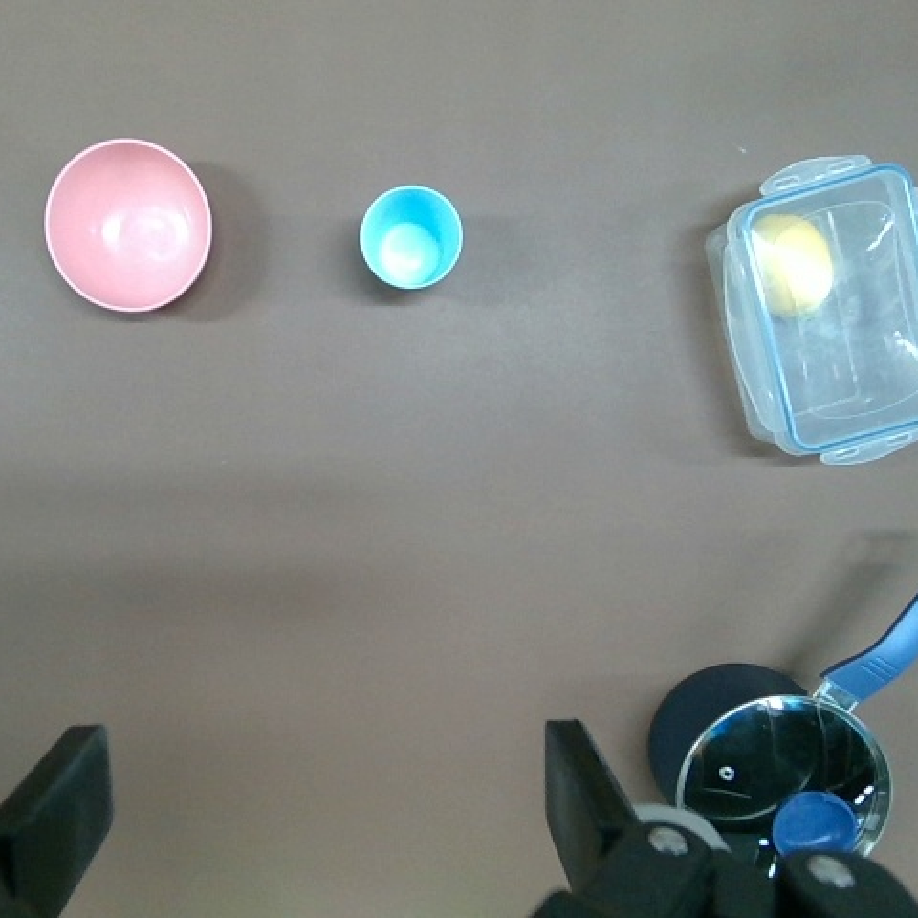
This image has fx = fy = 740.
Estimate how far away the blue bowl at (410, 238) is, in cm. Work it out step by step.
Real span ≈ 8.1 cm
Edge pixels: (360, 238), (461, 238)
Span in pixels = 461 - 360 = 101 px
Distance = focal length * real span / span in pixels = 740 * 8.1 / 101 = 59.3 cm
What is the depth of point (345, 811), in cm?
69.5
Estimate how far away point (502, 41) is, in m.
0.615
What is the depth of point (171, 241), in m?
0.629
